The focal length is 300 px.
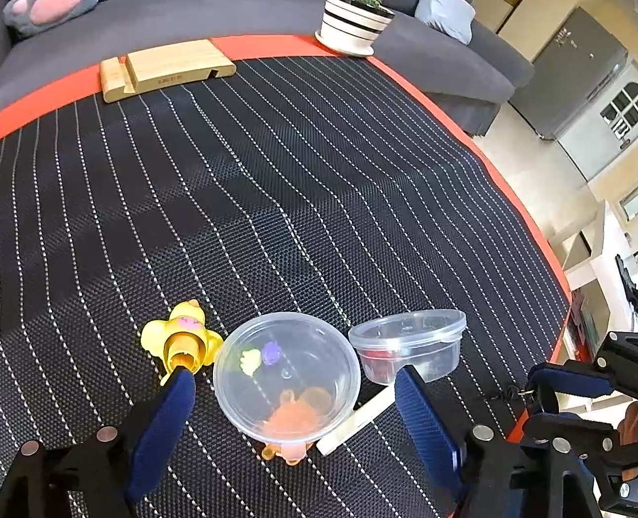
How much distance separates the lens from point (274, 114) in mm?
237

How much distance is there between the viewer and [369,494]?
12.3 cm

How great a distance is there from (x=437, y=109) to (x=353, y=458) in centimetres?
42.0

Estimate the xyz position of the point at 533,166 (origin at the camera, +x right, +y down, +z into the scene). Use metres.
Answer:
(1.637, -0.752, 1.806)

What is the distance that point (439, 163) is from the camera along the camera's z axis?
0.924 ft

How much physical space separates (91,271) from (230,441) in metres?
0.114

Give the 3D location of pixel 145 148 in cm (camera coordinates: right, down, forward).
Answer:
(-12.1, -8.3, 18.0)

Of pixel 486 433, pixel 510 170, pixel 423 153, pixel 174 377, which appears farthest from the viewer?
pixel 510 170

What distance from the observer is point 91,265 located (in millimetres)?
129

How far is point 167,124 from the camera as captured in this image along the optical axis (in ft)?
0.645

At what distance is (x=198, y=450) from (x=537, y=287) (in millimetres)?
331

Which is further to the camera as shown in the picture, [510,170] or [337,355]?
[510,170]

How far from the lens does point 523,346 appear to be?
213mm

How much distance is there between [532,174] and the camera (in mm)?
1696

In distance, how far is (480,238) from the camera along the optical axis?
25.0cm

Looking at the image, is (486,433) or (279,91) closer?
(486,433)

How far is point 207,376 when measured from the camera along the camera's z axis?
5.10 inches

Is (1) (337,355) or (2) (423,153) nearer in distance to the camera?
(1) (337,355)

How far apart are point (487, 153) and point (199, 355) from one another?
1834 millimetres

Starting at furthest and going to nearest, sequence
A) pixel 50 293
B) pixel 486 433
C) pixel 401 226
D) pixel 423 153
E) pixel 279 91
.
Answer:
1. pixel 423 153
2. pixel 279 91
3. pixel 401 226
4. pixel 50 293
5. pixel 486 433

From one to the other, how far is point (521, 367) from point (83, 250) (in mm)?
326

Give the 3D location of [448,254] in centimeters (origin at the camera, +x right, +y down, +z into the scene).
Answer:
(10.3, -0.6, 22.4)

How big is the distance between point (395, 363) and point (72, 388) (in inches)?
6.14
